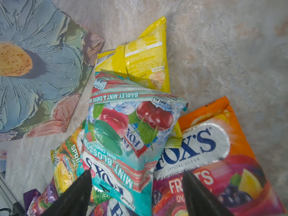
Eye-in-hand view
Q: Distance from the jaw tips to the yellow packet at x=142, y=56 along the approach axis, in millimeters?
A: Roughly 91 millimeters.
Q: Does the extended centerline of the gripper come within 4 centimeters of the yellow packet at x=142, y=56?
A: No.
